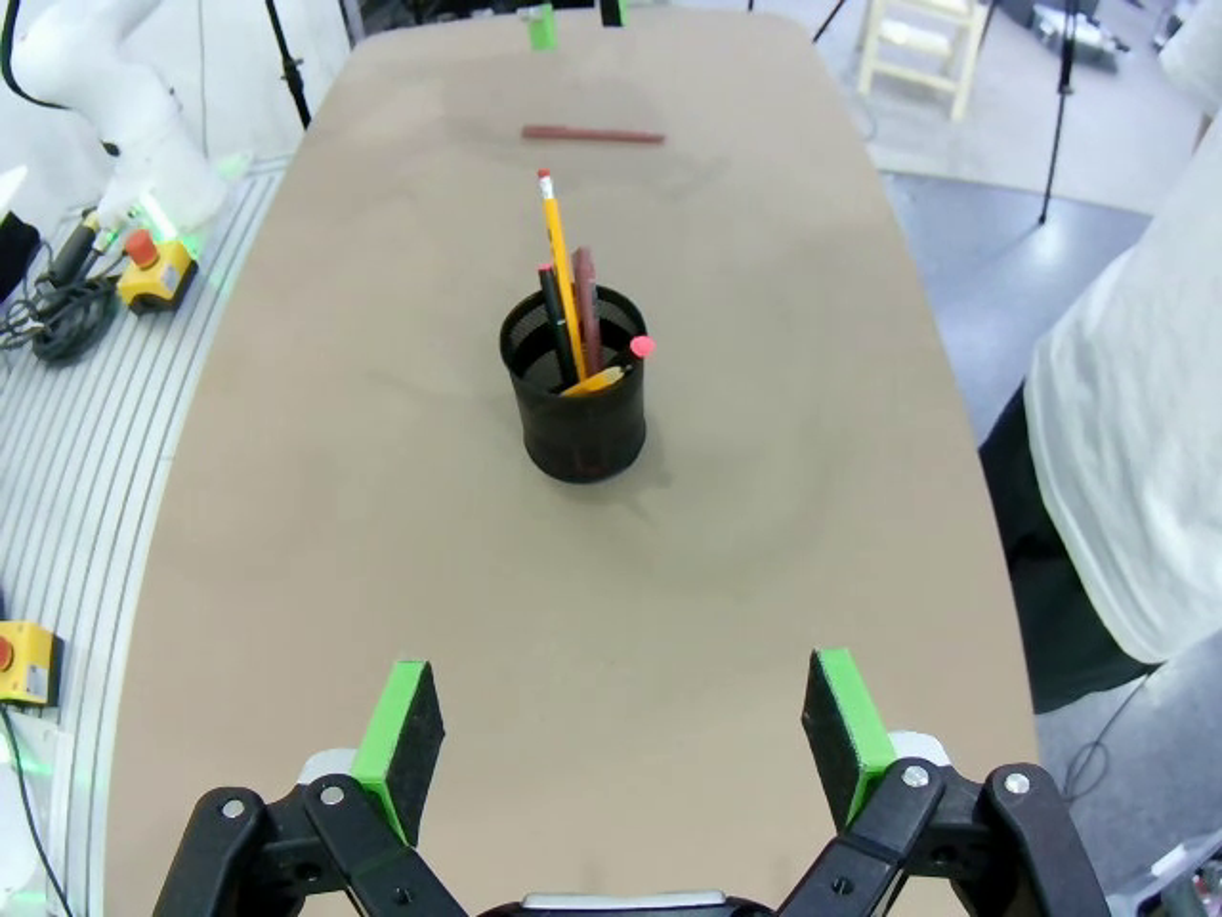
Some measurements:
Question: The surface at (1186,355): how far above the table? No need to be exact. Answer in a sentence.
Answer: Relative to the table, the height of the surface at (1186,355) is 9cm.

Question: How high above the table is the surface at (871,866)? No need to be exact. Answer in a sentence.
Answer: The surface at (871,866) is 31cm above the table.

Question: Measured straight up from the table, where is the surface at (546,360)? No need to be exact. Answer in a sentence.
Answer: Relative to the table, the height of the surface at (546,360) is 7cm.

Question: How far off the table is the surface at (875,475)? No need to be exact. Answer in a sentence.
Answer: Relative to the table, the height of the surface at (875,475) is 0cm.

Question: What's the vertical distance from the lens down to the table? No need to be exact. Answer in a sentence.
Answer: The lens's height over the table is 40cm.

